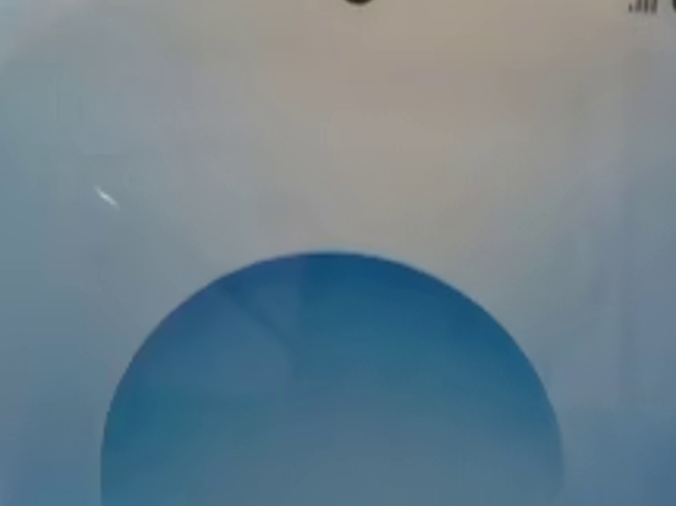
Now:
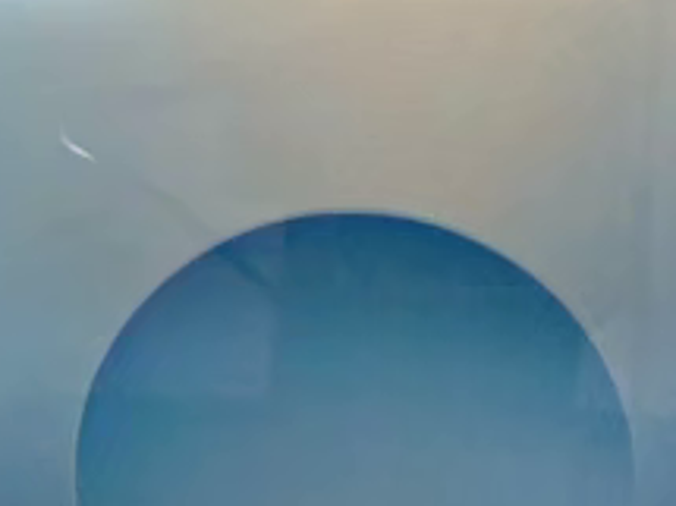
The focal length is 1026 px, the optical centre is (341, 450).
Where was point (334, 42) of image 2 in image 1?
[345, 107]
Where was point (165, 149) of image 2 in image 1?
[206, 192]
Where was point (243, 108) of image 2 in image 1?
[270, 159]
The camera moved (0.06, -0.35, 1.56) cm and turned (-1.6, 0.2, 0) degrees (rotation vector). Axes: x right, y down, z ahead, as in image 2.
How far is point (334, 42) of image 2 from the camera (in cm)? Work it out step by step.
Same point in image 1: (345, 107)
Lens distortion: small
Corrected for the turn = (345, 107) rotated by (1.6, -0.2, 0) degrees = (341, 75)
Disparity in y = 75 − 42 = 33 px
Pixels from centre = 75 − 450 = -375 px
Depth = (focal length × move down − pixels from centre × move ahead) / disparity = (1026 × (-0.35) − (-375) × 1.56) / 33 = (-359.1 − (-585)) / 33 = 225.9 / 33 = 6.8 cm
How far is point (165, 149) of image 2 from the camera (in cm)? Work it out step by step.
Same point in image 1: (206, 192)
Lens distortion: small
Corrected for the turn = (206, 192) rotated by (1.6, -0.2, 0) degrees = (201, 161)
Disparity in x = 201 − 165 = 36 px
Pixels from centre = 201 − 341 = -140 px
Depth = (focal length × move right − pixels from centre × move ahead) / disparity = (1026 × 0.06 − (-140) × 1.56) / 36 = (61.56 − (-218.4)) / 36 = 279.96 / 36 = 7.8 cm
